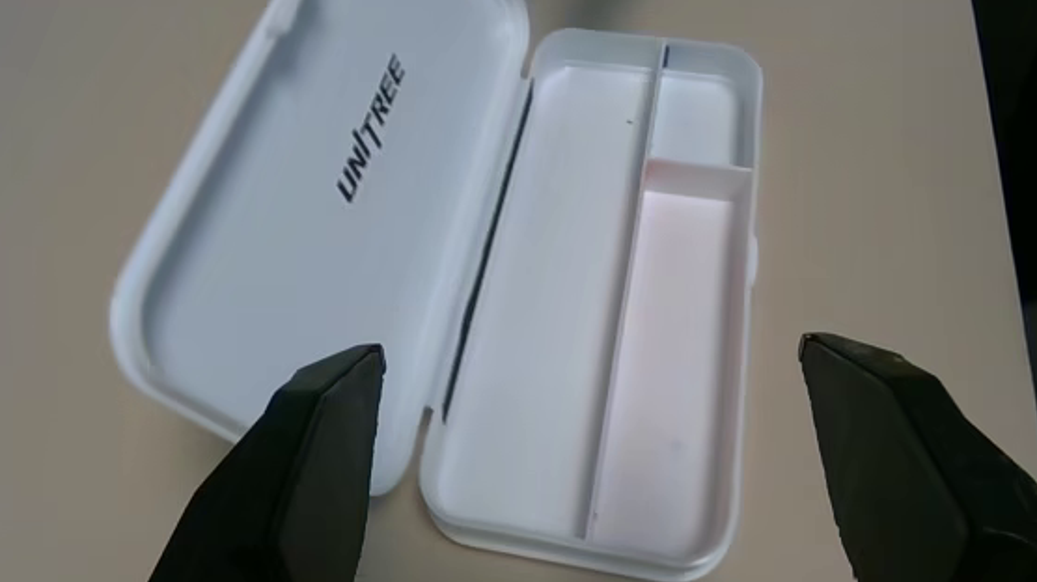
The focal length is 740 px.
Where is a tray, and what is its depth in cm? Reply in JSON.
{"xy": [610, 355], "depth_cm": 22.6}
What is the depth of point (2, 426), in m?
0.22
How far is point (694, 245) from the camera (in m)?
0.25
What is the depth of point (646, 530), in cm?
19.9
